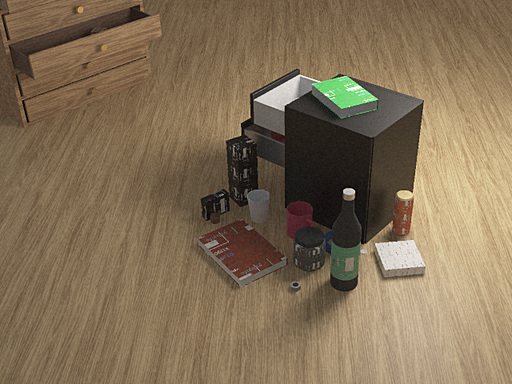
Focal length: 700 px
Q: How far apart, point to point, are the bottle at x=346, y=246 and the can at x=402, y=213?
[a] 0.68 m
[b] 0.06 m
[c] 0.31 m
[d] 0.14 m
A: c
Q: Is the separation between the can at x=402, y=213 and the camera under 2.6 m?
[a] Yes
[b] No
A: a
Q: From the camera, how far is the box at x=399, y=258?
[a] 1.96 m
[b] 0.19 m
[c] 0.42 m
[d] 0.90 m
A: a
